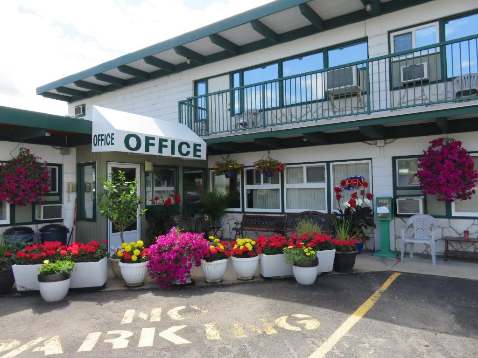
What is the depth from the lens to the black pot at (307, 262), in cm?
539.8
